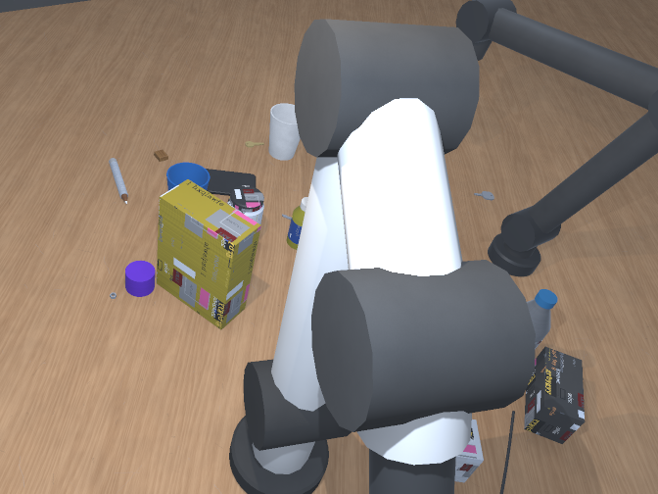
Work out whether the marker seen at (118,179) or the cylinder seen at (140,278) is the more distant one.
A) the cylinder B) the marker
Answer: B)
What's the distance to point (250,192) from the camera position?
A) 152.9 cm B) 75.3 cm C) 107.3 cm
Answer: C)
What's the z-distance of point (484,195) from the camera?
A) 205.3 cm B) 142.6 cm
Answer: B)
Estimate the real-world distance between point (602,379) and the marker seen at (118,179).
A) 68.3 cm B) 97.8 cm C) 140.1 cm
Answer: B)
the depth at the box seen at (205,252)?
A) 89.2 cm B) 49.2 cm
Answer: A)
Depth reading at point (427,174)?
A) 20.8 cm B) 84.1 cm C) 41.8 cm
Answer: C)
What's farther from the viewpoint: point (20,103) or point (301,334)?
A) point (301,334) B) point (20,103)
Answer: B)
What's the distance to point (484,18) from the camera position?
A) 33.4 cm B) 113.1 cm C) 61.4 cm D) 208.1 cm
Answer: B)
